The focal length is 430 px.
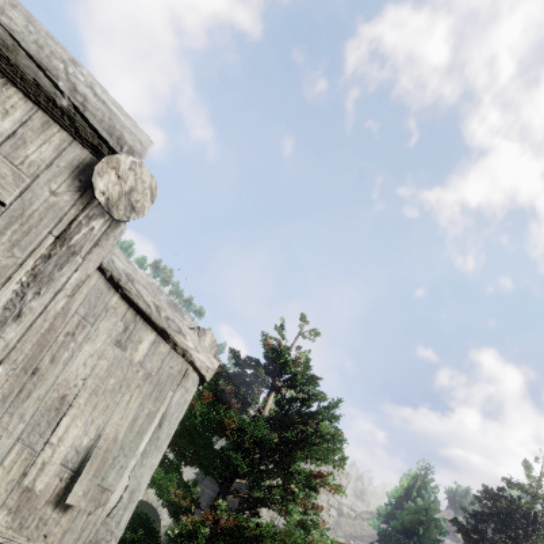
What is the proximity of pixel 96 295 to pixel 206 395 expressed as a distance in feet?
9.33

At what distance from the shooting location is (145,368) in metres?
5.34

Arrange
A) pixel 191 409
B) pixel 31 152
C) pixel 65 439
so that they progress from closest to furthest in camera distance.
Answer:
pixel 31 152, pixel 65 439, pixel 191 409

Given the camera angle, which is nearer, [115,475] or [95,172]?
[95,172]

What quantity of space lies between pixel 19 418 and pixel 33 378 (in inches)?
16.4

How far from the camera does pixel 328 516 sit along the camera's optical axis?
22.1 metres

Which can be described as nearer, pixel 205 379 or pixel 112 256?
pixel 112 256

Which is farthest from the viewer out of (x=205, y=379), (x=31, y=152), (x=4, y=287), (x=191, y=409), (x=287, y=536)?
(x=191, y=409)

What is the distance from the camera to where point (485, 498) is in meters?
16.7

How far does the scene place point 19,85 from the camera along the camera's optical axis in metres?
2.91

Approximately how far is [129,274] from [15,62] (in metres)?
2.85

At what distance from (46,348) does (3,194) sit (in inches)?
104

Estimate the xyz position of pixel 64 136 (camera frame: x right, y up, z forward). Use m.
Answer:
(-1.29, 0.82, 3.02)

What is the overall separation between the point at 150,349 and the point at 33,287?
292 centimetres

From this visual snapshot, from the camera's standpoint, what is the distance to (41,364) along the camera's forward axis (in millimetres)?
4690

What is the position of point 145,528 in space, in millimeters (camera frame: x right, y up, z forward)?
(-2335, -4804, 7721)

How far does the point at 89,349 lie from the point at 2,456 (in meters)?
1.31

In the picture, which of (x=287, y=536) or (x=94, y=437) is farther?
(x=287, y=536)

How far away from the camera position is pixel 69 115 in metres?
3.00

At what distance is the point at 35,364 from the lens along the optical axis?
15.3 ft

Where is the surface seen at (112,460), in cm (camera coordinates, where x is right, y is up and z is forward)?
(-180, -219, 488)

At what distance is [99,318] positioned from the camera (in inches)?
204

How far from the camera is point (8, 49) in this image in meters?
2.85
